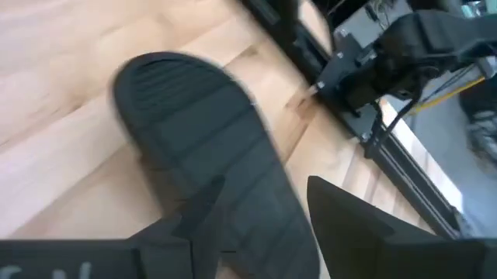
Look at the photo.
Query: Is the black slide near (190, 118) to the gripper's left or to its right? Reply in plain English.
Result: left
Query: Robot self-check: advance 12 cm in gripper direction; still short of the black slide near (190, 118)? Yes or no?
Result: No.
